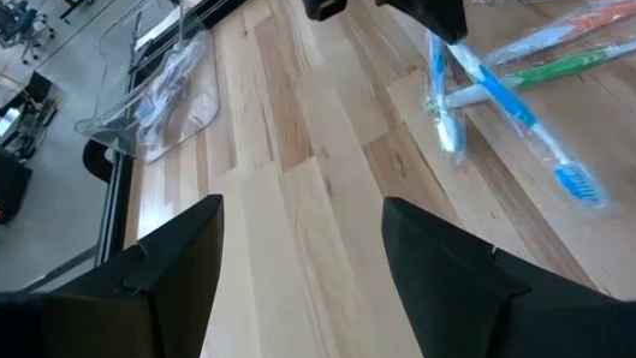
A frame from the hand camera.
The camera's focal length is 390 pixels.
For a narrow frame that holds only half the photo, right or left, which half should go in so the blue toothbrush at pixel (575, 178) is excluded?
Left.
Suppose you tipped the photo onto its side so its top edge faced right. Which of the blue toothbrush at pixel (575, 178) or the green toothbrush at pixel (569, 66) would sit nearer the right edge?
The green toothbrush.
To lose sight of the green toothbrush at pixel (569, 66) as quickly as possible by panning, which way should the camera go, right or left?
Left.
